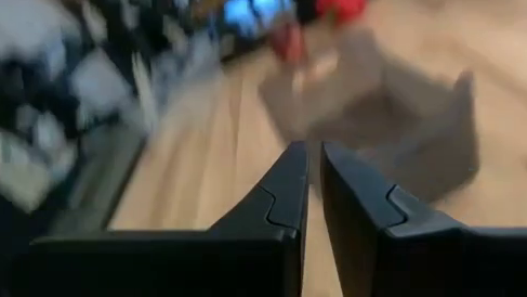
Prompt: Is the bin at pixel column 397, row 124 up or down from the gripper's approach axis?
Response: down

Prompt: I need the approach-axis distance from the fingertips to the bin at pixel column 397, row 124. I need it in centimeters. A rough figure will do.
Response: 20 cm

